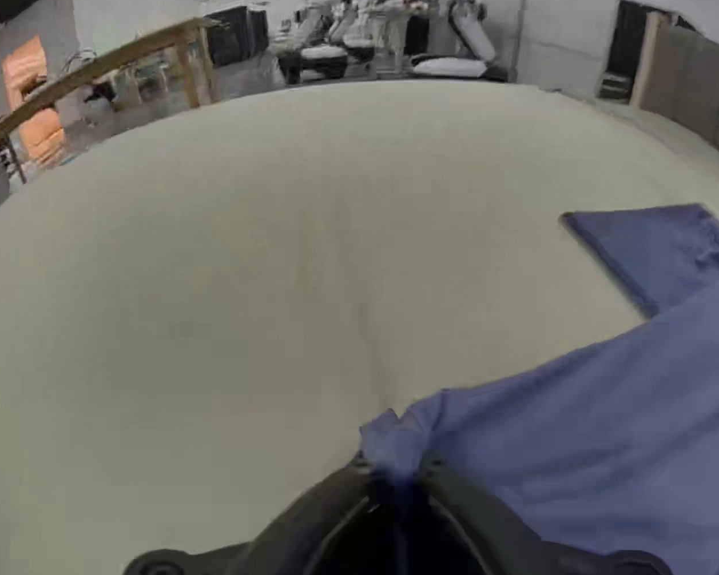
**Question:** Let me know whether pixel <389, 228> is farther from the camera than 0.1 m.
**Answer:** Yes.

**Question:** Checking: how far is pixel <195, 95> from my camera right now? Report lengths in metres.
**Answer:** Depth: 1.205 m.

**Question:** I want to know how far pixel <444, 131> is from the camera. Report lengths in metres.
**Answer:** Roughly 0.360 m from the viewpoint.

